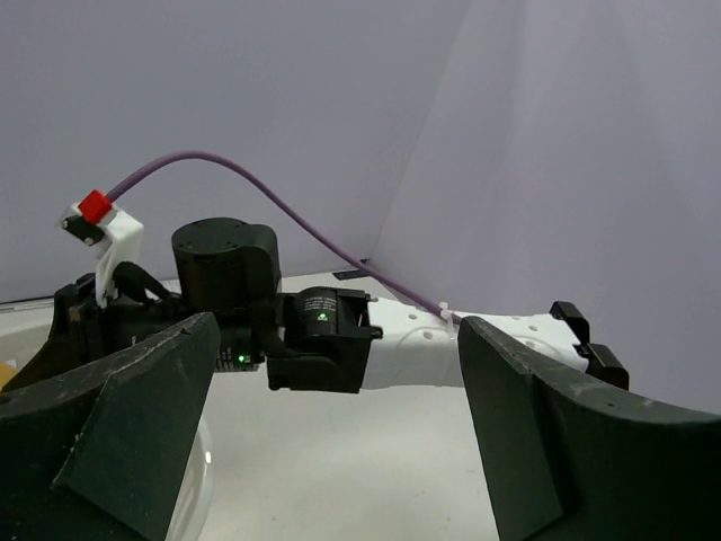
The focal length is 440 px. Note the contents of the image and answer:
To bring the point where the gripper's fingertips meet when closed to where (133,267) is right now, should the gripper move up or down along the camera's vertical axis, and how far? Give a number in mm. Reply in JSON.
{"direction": "up", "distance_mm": 22}

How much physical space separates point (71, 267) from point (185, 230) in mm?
574

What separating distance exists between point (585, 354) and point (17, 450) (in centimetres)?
37.0

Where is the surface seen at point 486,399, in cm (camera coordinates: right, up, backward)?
(3.6, -3.3, -11.8)

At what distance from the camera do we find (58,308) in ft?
1.04

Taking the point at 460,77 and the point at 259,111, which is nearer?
the point at 259,111

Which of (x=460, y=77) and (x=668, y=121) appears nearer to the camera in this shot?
(x=668, y=121)

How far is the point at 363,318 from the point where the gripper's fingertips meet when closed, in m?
0.21

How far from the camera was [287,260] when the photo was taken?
1.04m

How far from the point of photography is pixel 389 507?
0.60m

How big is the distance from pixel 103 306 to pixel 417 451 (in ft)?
1.78

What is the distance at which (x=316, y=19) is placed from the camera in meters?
0.75

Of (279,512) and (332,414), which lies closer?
(279,512)

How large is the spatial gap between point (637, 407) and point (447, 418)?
2.504 ft

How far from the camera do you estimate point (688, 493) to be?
51mm

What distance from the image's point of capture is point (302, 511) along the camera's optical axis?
56.1 centimetres

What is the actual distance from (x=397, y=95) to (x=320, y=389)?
783 mm

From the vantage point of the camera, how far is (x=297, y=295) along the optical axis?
14.45 inches

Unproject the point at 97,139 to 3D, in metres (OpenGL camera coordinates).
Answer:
(-0.383, 0.204, -0.659)

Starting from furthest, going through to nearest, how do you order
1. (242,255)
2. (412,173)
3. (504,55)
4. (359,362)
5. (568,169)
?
1. (412,173)
2. (504,55)
3. (568,169)
4. (359,362)
5. (242,255)

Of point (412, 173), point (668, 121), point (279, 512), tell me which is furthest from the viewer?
point (412, 173)

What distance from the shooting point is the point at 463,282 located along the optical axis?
1.01 m

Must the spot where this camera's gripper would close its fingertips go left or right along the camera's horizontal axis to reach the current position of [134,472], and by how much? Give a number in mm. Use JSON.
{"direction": "left", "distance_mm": 43}

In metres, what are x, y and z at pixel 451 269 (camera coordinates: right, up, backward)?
(0.232, 0.011, -1.036)

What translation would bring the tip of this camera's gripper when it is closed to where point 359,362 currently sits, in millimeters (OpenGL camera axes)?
(11, -49, -183)

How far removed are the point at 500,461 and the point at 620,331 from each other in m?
0.81

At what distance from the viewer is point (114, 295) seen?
0.33 meters
